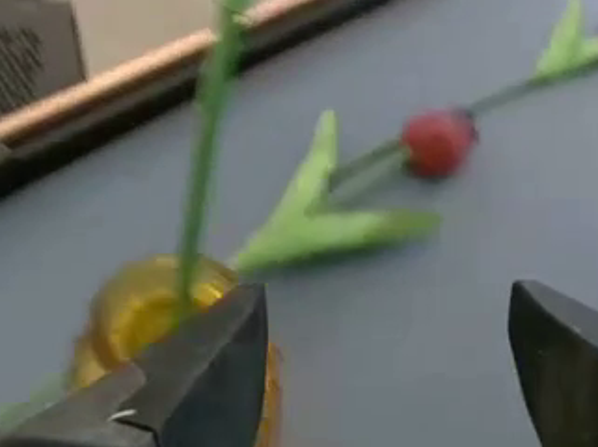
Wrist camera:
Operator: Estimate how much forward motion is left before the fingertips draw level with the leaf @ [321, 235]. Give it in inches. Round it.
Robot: 6 in
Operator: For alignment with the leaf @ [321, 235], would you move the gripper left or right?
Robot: left
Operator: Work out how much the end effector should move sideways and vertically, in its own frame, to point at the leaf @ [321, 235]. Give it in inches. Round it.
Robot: left: 1 in / down: 2 in
